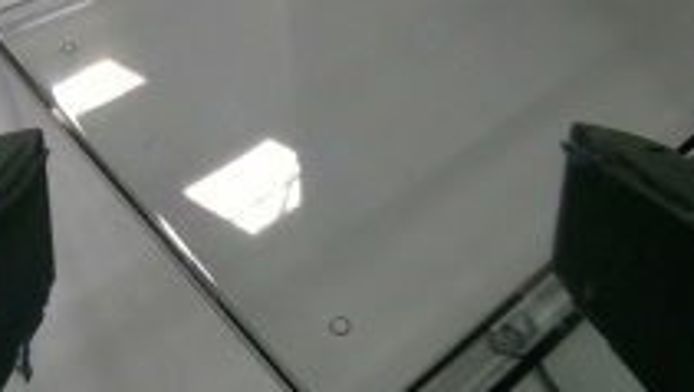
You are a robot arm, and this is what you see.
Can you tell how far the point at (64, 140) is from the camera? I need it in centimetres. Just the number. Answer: 15.1
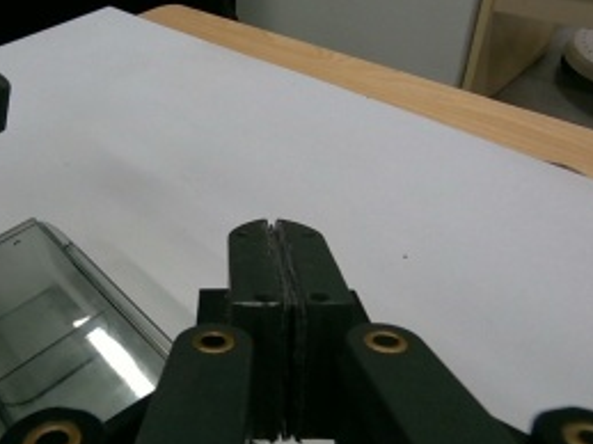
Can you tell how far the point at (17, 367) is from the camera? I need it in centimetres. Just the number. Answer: 22.8
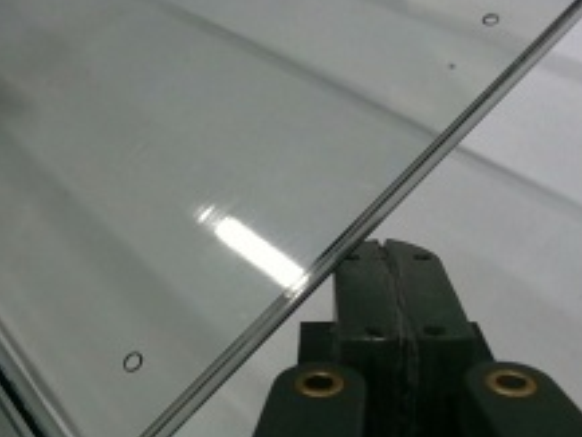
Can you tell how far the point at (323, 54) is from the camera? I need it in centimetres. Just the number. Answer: 20.0
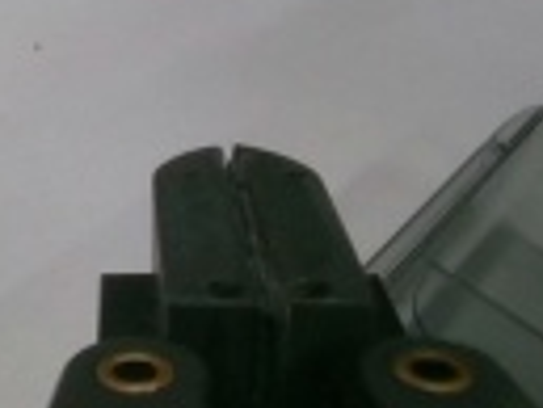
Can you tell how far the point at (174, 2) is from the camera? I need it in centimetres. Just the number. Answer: 34.5
